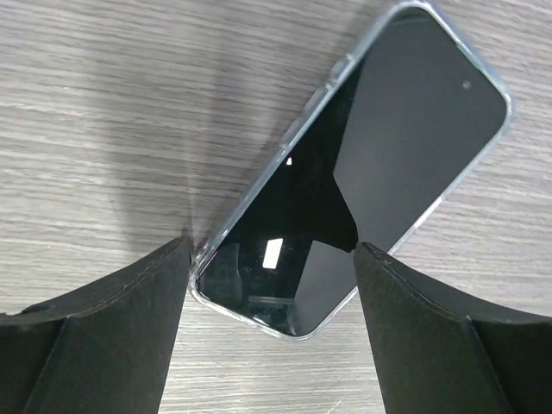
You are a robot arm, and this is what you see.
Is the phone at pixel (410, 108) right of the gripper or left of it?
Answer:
My answer: right.
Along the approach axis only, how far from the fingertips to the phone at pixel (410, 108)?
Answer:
Estimated 1.4 inches.
